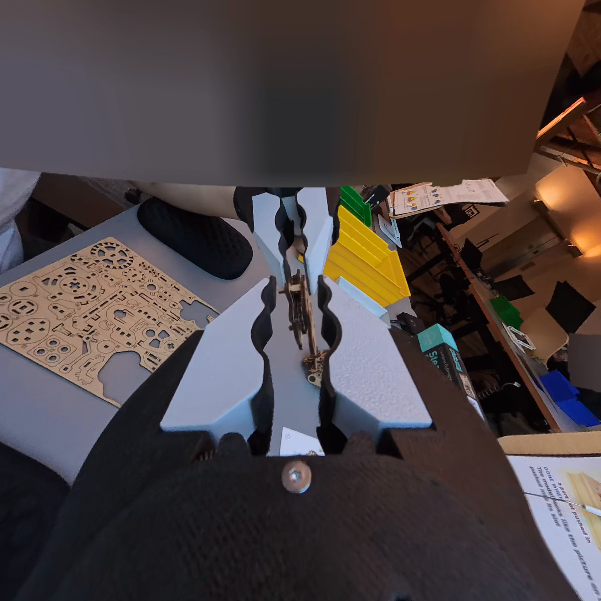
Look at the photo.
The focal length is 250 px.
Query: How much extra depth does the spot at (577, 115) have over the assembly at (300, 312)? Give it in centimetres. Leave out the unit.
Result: 357.5
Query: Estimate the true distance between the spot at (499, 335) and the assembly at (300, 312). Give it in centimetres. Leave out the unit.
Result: 199.8
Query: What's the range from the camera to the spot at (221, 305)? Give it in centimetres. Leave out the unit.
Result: 38.7
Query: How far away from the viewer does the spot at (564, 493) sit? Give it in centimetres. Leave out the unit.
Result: 28.9
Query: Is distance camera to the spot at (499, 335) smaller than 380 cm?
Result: Yep.
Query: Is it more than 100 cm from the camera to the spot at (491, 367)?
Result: Yep.
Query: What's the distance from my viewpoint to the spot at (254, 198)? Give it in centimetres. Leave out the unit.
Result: 22.2
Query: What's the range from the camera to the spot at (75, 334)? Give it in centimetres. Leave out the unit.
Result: 25.4
